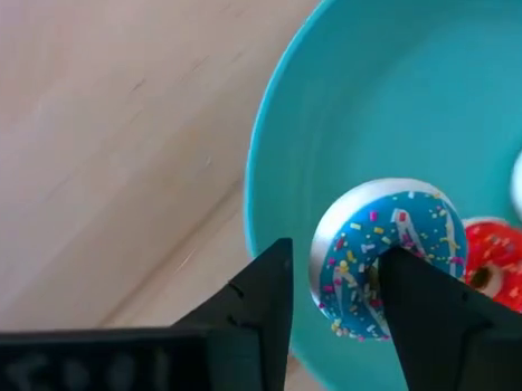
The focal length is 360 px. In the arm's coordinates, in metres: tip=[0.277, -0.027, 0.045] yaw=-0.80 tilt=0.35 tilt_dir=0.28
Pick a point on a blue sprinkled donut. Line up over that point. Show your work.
Blue sprinkled donut: at (395, 217)
Going straight down, the gripper lands at: (341, 256)
Error right in the picture ≈ 0.013 m
Error up in the picture ≈ 0.012 m
Picture right, in the arm's axes = (cos(yaw), sin(yaw)) = (cos(-0.80), sin(-0.80)) = (0.697, -0.717)
Picture up, in the arm's axes = (-sin(yaw), cos(yaw)) = (0.717, 0.697)
Move = error right × picture right + error up × picture up = 0.013 × (0.697, -0.717) + 0.012 × (0.717, 0.697) = (0.018, -0.001) m
Target = tip + move = (0.277, -0.027) + (0.018, -0.001) = (0.295, -0.028) m
Distance to move = √(0.018² + (-0.001)²) = 0.018 m
Lined up already (within 0.02 m)? 0.018 < 0.02, so yes
